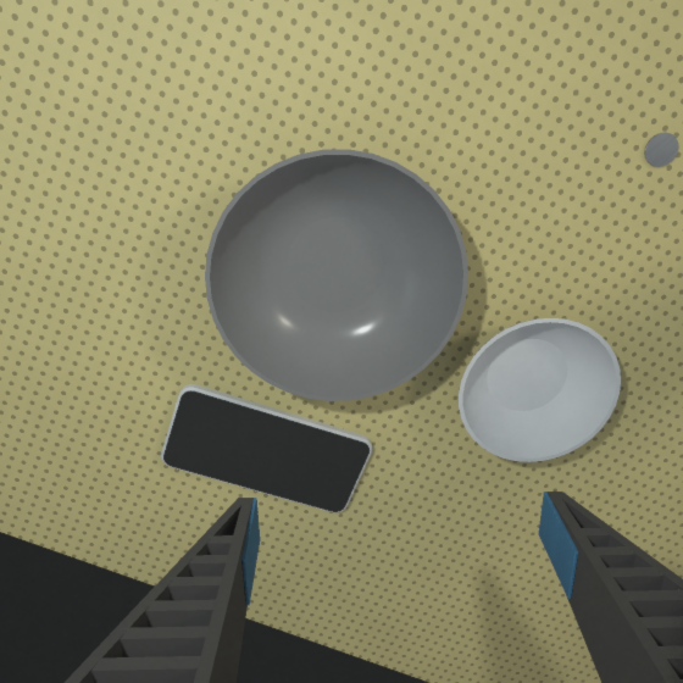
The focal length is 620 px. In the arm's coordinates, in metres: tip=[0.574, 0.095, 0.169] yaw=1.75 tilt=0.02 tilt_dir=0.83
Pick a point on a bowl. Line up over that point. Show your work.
Bowl: pixel (336, 275)
Where the gripper would land: (356, 262)
Error right in the picture ≈ -0.014 m
Error up in the picture ≈ -0.009 m
Picture right, in the arm's axes = (cos(yaw), sin(yaw)) = (cos(1.75), sin(1.75)) = (-0.178, 0.984)
Picture up, in the arm's axes = (-sin(yaw), cos(yaw)) = (-0.984, -0.178)
Move = error right * picture right + error up * picture up = -0.014 * (-0.178, 0.984) + (-0.009) * (-0.984, -0.178) = (0.011, -0.012) m
Target = tip + move = (0.574, 0.095) + (0.011, -0.012) = (0.585, 0.083) m
Length of the move = sqrt(0.011^2 + (-0.012)^2) = 0.016 m
Already lined up (within 0.02 m)? 0.016 < 0.02, so yes
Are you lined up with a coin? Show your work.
Coin: pixel (661, 149)
Where the gripper would land: (356, 262)
Error right in the picture ≈ 0.199 m
Error up in the picture ≈ 0.071 m
Picture right, in the arm's axes = (cos(yaw), sin(yaw)) = (cos(1.75), sin(1.75)) = (-0.178, 0.984)
Picture up, in the arm's axes = (-sin(yaw), cos(yaw)) = (-0.984, -0.178)
Move = error right * picture right + error up * picture up = 0.199 * (-0.178, 0.984) + 0.071 * (-0.984, -0.178) = (-0.105, 0.183) m
Target = tip + move = (0.574, 0.095) + (-0.105, 0.183) = (0.469, 0.278) m
Length of the move = sqrt((-0.105)^2 + 0.183^2) = 0.211 m
Lined up (within 0.02 m)? 0.211 >= 0.02, so no
